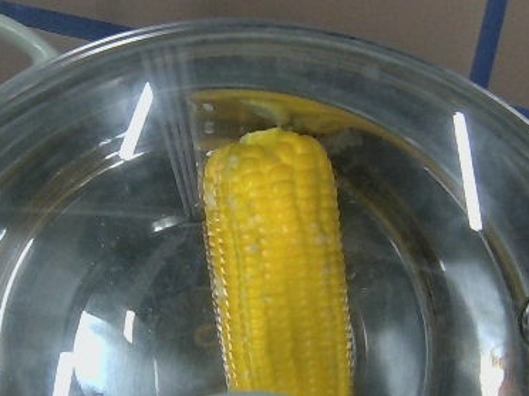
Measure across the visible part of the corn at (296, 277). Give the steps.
Actual size ≈ 5.0 cm
Edges: (212, 288), (344, 272)
Apparent size = √((344 - 212)² + (288 - 272)²) = 133 px
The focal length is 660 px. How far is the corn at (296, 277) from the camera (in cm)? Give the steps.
Depth = focal length · actual size / apparent size = 660 · 5.0 / 133 = 24.8 cm
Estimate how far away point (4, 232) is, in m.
0.22
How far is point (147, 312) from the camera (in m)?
0.28
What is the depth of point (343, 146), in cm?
22.4
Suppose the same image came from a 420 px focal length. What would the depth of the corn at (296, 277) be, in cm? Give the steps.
Depth = focal length · actual size / apparent size = 420 · 5.0 / 133 = 15.8 cm
